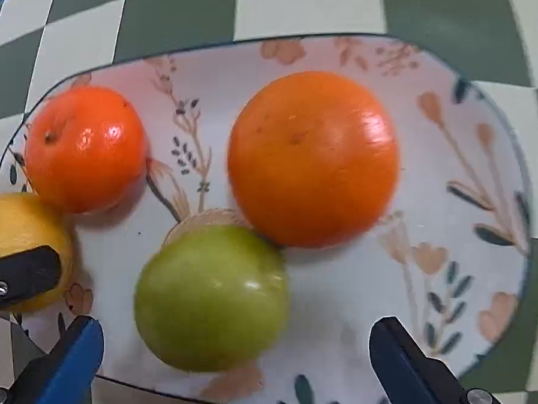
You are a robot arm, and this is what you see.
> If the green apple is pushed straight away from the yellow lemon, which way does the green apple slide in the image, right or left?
right
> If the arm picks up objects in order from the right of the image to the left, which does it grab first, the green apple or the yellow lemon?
the green apple
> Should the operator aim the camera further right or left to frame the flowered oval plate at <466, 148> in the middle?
right
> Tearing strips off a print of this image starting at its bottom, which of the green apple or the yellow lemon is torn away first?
the green apple
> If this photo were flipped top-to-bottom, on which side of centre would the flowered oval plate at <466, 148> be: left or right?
right
